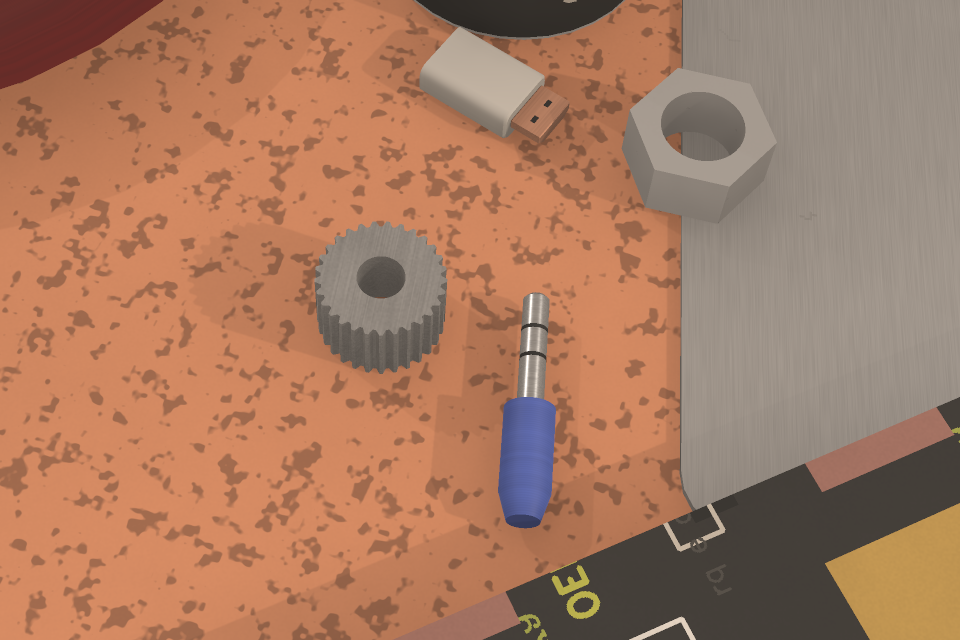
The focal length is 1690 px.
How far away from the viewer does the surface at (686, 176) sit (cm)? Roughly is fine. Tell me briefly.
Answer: I'd estimate 41 cm.
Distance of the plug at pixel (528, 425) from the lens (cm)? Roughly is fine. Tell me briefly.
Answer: Around 38 cm.
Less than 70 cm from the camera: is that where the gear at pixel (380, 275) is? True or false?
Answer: true
